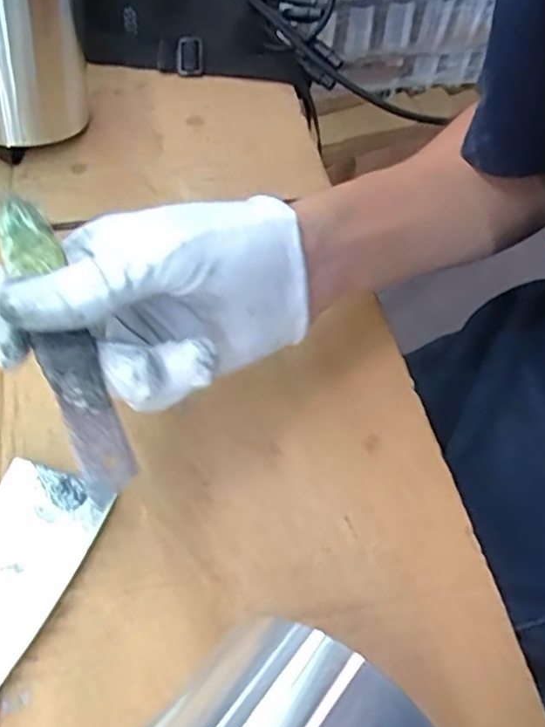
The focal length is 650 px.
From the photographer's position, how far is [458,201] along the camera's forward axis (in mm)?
355

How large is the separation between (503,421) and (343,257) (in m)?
0.182

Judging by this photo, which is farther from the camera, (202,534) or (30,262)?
(202,534)

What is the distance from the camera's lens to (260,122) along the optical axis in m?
0.456

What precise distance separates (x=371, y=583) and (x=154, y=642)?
91 mm

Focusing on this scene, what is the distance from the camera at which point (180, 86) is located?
47.7 centimetres

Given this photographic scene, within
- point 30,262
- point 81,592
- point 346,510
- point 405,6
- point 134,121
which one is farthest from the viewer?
point 405,6

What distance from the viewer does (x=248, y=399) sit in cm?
30.8

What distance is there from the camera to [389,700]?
0.632ft

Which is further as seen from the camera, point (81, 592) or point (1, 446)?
point (1, 446)

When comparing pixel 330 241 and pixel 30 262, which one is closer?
pixel 30 262

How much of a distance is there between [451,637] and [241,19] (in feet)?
1.454

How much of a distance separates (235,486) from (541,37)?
24.8cm

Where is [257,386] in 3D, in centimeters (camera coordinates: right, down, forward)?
(-0.8, 1.1, 31.2)

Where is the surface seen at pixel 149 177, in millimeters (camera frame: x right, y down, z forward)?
(-82, -124, 421)

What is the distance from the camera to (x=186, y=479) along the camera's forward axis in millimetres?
294

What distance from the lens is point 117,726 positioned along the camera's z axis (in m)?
0.238

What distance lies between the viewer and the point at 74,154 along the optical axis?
42.4 centimetres

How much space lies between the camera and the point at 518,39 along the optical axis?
0.996 feet

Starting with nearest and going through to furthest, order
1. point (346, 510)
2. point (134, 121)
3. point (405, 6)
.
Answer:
point (346, 510)
point (134, 121)
point (405, 6)

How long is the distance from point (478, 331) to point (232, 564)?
273mm

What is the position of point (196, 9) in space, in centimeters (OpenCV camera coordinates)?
(-5.8, -27.1, 48.0)

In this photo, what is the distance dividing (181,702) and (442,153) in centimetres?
30.1
